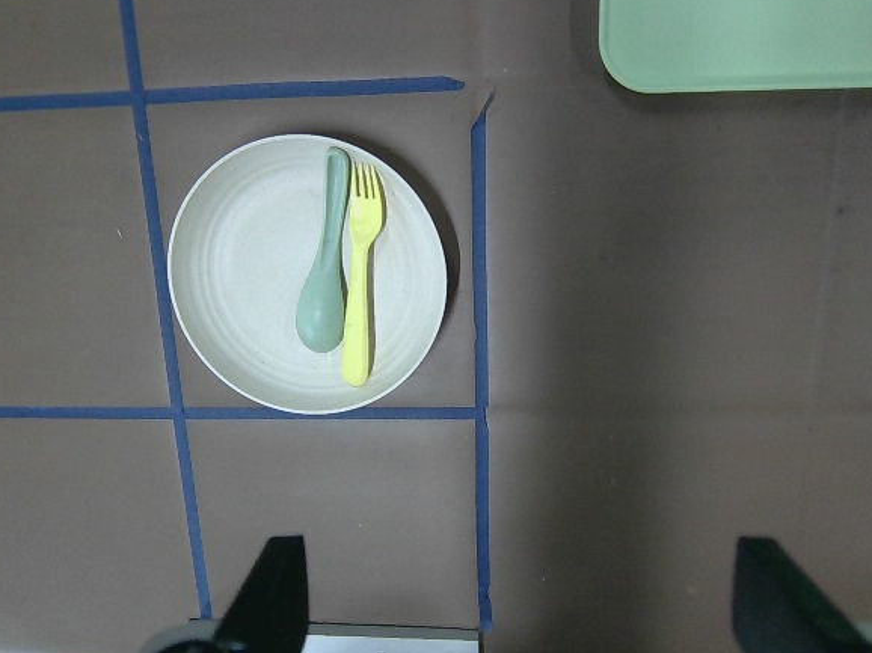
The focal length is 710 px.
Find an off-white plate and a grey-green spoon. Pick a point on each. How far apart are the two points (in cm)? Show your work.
Off-white plate: pixel (248, 228), depth ~ 51.5 cm
Grey-green spoon: pixel (320, 305), depth ~ 51.5 cm
Offset in the image plane ~ 7.7 cm
Depth offset = 51.5 - 51.5 = 0.0 cm
Distance = sqrt(offset in the image plane**2 + depth offset**2) = sqrt(7.7**2 + 0.0**2) = 7.7 cm
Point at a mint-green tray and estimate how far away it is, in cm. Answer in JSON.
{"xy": [682, 26], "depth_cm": 45.5}
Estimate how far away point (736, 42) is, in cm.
45.5
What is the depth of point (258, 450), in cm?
56.5
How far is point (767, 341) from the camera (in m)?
0.507
